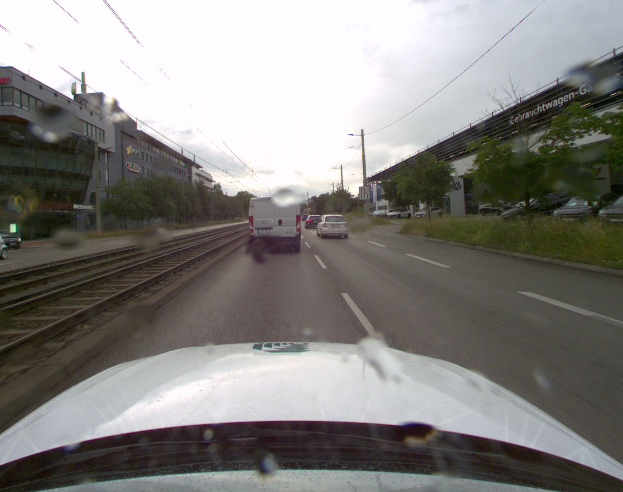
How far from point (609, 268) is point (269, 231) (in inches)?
368

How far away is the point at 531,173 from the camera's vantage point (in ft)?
40.6

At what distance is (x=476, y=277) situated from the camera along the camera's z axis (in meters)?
8.36

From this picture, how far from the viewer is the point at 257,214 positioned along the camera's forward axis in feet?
41.2

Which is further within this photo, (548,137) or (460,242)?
(460,242)

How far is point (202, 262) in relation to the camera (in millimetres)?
10950

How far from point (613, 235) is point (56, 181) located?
58.4 metres

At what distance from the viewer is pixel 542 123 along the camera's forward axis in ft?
46.1

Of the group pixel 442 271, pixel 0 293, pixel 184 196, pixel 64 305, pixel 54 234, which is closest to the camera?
pixel 64 305

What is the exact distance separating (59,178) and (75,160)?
3.67 meters

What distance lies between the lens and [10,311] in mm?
5395

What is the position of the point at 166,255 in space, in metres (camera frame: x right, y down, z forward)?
(-5.65, 0.35, 12.87)

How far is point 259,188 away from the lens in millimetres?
12400

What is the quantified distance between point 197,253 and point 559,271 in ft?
39.2

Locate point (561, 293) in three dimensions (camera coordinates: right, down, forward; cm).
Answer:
(445, 80, 685)

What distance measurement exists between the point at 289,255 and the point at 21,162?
160 ft

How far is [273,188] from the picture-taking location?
12.5m

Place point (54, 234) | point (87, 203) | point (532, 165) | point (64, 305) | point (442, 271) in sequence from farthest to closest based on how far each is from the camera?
point (87, 203), point (54, 234), point (532, 165), point (442, 271), point (64, 305)

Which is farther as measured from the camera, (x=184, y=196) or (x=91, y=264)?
(x=184, y=196)

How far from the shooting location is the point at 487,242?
47.7 feet

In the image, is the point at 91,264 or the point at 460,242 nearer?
the point at 91,264

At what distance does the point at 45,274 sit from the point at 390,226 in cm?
2792

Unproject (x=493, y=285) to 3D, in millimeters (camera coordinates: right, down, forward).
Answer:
(3636, 756, 7533)
